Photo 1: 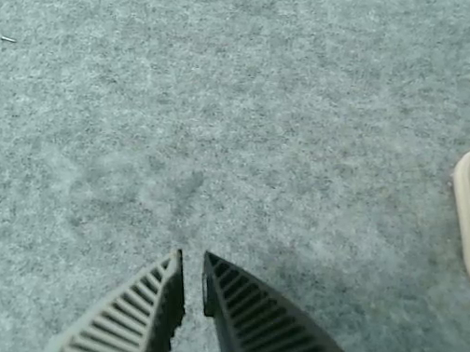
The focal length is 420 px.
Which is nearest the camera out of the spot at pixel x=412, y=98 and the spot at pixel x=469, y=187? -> The spot at pixel x=469, y=187, by the look of it.
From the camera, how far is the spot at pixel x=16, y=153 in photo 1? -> It's roughly 18.0cm from the lens.
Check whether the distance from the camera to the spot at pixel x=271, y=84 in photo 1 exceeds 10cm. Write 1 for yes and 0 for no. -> 1
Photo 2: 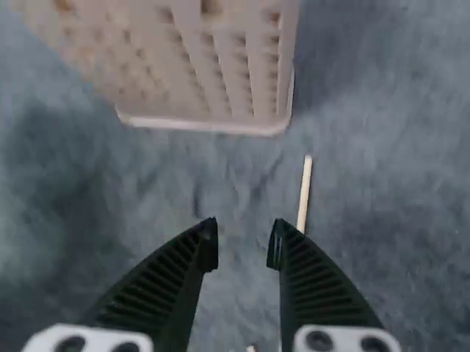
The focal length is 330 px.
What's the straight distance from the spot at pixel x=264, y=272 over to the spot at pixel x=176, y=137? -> Looks like 13.2cm.
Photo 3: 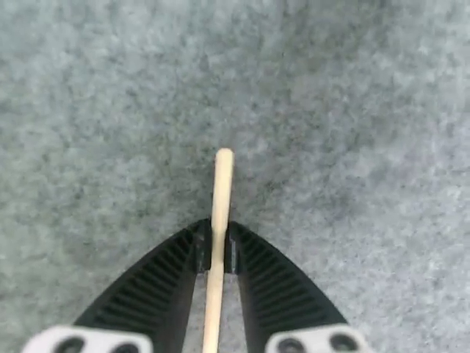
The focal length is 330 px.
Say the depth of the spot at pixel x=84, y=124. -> The depth is 12.4cm.
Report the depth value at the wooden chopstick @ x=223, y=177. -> 12.9cm, roughly.
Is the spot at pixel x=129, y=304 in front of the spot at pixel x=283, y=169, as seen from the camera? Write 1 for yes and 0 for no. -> 1
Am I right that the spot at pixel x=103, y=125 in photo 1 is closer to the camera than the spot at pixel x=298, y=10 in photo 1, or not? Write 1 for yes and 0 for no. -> 1
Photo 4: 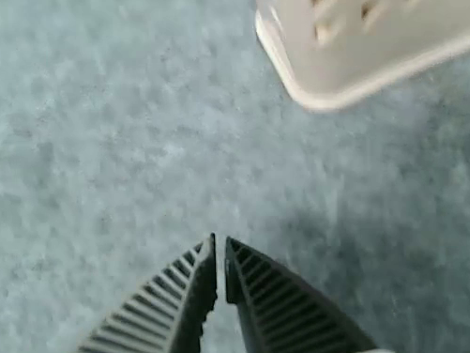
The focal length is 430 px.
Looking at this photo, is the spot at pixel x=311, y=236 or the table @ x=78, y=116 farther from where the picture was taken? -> My answer is the table @ x=78, y=116.
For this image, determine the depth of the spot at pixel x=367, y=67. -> The depth is 14.7cm.
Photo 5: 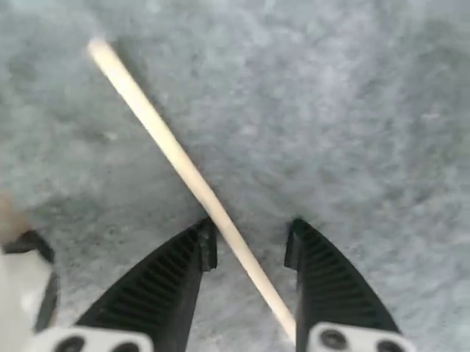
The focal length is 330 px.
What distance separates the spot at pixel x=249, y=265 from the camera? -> 13.8cm, roughly.
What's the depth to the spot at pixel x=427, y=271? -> 15.7cm from the camera.
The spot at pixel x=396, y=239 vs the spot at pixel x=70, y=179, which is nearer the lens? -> The spot at pixel x=70, y=179 is nearer.
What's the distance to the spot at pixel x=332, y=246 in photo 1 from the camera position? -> Depth: 16.4cm.
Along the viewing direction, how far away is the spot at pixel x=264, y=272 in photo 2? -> Estimated at 23.8cm.
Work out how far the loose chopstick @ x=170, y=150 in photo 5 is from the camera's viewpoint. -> About 11.4cm from the camera.
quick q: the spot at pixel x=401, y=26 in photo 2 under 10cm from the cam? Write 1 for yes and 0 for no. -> 0
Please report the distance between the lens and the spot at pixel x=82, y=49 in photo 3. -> Depth: 11.8cm.
